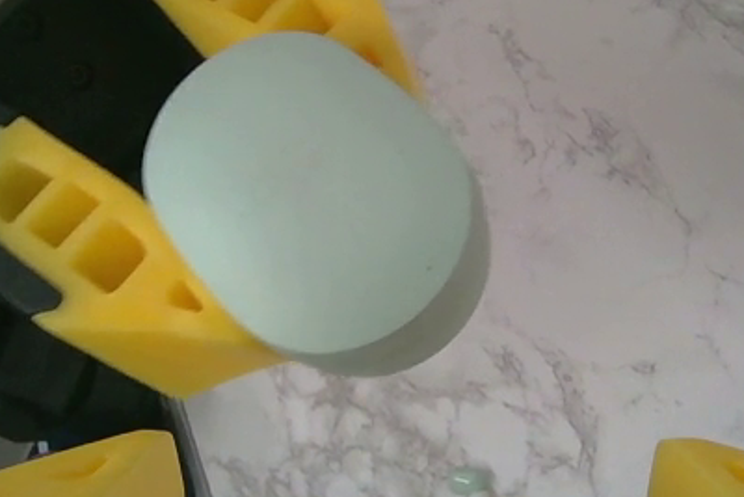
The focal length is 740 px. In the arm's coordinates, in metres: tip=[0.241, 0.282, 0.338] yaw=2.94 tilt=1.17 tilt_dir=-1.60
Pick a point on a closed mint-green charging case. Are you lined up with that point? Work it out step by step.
Closed mint-green charging case: at (322, 224)
Spot straight below the gripper: below the image
Gap right in the image ≈ -0.005 m
Gap up in the image ≈ 0.026 m
Image right, in the arm's axes = (cos(yaw), sin(yaw)) = (cos(2.94), sin(2.94)) = (-0.980, 0.200)
Image up, in the arm's axes = (-sin(yaw), cos(yaw)) = (-0.200, -0.980)
Move = gap right * image right + gap up * image up = -0.005 * (-0.980, 0.200) + 0.026 * (-0.200, -0.980) = (0.000, -0.026) m
Target = tip + move = (0.241, 0.282) + (0.000, -0.026) = (0.241, 0.256) m
Distance to move = sqrt(0.000^2 + (-0.026)^2) = 0.026 m
Lined up (within 0.02 m)? 0.026 >= 0.02, so no
